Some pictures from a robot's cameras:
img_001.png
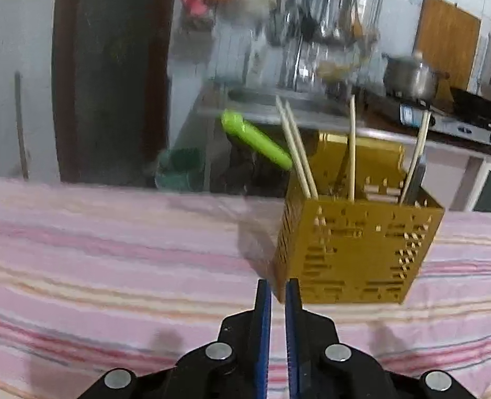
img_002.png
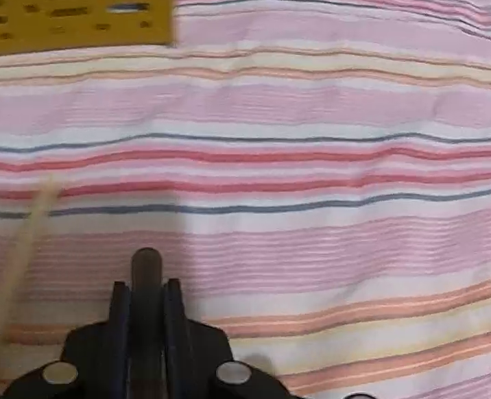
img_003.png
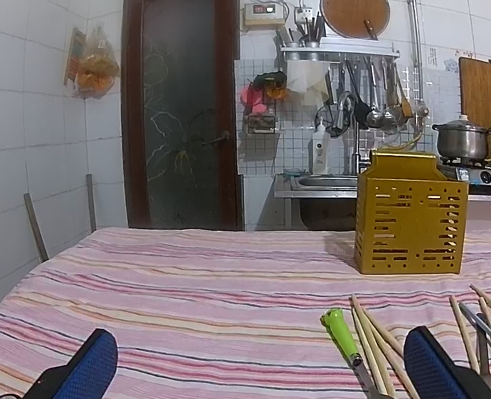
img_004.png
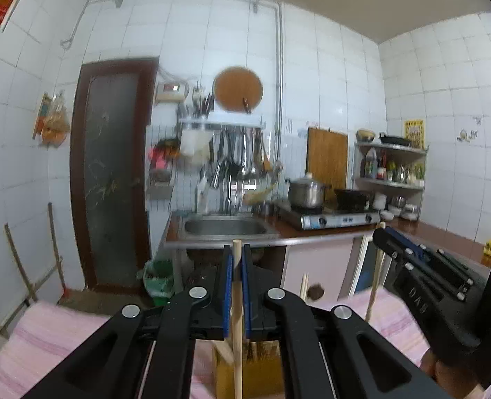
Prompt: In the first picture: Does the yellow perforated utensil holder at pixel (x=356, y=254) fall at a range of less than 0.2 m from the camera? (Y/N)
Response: N

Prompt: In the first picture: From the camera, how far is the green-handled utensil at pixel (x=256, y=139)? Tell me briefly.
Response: It's 0.290 m away.

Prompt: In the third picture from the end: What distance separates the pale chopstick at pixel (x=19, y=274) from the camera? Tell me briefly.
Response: 0.121 m.

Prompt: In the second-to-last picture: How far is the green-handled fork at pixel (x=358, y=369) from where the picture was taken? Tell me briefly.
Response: 0.239 m from the camera.

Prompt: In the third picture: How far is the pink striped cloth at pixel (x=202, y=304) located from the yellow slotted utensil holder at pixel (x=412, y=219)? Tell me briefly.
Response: It's about 0.287 m.

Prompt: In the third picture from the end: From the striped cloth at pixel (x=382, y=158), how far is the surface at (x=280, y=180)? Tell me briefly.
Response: It's about 0.049 m.

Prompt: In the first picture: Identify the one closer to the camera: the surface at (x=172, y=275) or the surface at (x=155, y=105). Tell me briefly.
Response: The surface at (x=172, y=275), it seems.

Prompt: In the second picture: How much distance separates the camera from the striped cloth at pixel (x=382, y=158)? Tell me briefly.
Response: I'd estimate 0.173 m.

